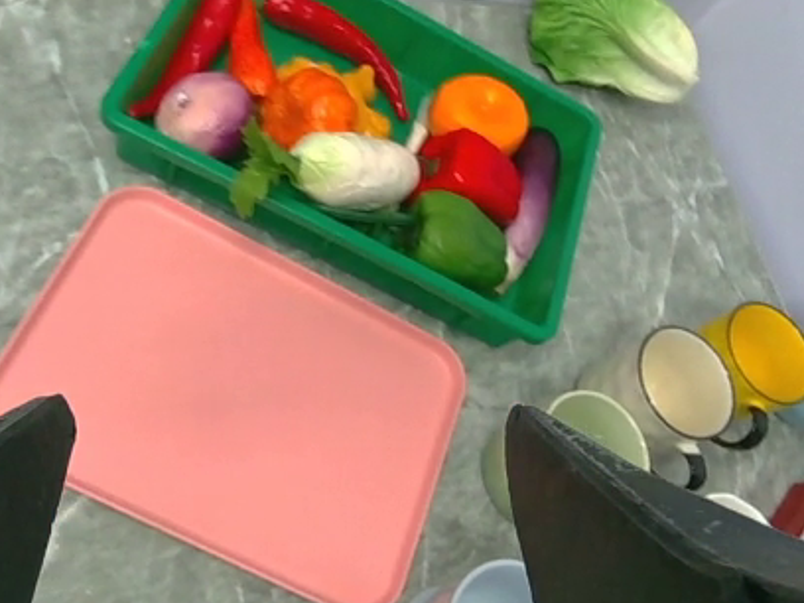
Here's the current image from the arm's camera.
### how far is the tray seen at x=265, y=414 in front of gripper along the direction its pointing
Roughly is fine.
About 22 cm

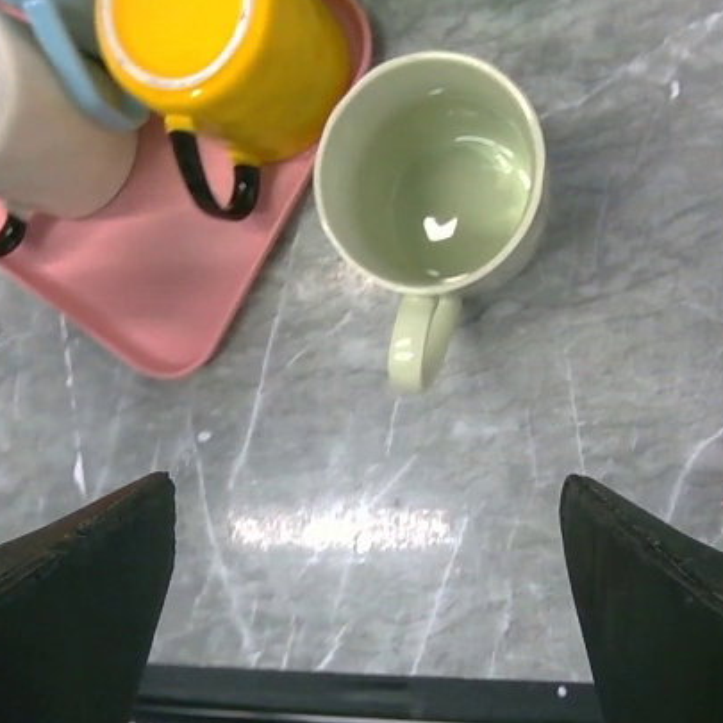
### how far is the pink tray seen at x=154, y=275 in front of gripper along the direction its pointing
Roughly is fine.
About 22 cm

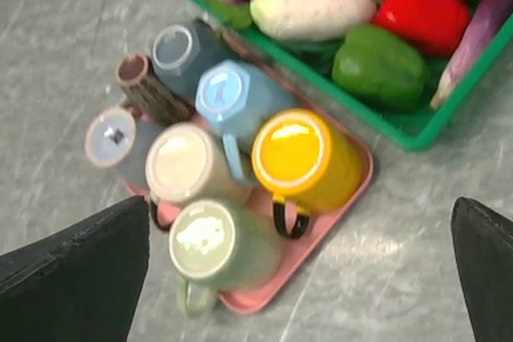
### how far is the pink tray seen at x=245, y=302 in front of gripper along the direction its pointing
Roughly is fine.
About 14 cm

